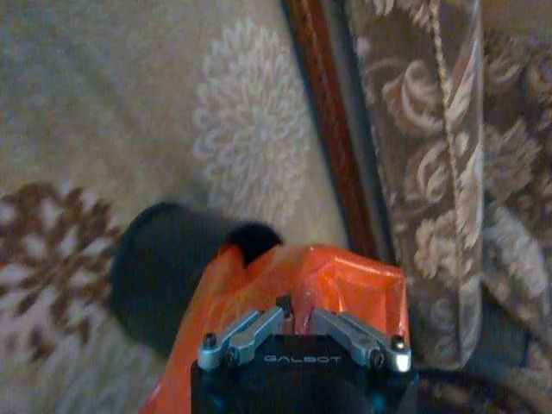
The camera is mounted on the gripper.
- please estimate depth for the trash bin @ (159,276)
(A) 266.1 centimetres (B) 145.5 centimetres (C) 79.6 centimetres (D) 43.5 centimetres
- D
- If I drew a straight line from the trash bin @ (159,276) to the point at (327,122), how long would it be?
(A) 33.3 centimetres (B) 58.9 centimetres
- B
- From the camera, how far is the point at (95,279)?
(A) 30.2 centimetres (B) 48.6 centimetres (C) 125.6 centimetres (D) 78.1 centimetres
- B
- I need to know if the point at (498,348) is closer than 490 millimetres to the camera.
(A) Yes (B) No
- B
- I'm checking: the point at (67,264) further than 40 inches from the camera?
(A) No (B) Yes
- A
